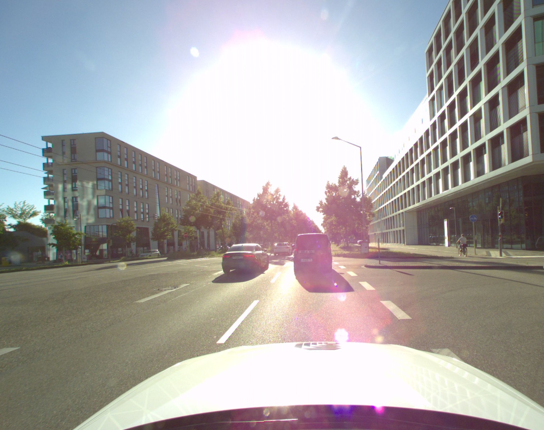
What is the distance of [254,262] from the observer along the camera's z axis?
499 inches

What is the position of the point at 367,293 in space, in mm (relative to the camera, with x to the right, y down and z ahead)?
(2599, 2080, 7002)

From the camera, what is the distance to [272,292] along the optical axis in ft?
26.2

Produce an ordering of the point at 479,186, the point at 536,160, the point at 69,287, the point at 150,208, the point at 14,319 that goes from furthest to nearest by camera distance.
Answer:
the point at 150,208
the point at 479,186
the point at 536,160
the point at 69,287
the point at 14,319

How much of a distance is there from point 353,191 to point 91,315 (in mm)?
34890

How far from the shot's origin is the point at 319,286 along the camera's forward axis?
858 cm

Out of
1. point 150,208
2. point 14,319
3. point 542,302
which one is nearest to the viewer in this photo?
point 542,302

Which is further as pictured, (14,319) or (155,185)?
(155,185)

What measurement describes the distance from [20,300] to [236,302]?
22.7 feet

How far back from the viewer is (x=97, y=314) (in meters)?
6.61

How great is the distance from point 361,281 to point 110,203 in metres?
65.1

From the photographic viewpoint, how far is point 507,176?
21386 mm

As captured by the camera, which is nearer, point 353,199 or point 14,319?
point 14,319

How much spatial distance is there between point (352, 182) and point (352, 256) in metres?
17.6

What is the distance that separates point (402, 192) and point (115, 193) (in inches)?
2337

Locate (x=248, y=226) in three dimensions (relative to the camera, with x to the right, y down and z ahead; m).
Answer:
(-4.73, 2.64, 62.77)

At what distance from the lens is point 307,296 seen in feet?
23.6

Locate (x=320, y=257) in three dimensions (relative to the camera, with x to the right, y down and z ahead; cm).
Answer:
(211, 181, 1151)

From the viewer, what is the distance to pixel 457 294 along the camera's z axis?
20.5 feet

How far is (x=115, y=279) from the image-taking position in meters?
13.4

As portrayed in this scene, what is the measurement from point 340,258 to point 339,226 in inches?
772

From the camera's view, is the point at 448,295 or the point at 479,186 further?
the point at 479,186

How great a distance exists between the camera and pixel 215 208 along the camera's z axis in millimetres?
51814
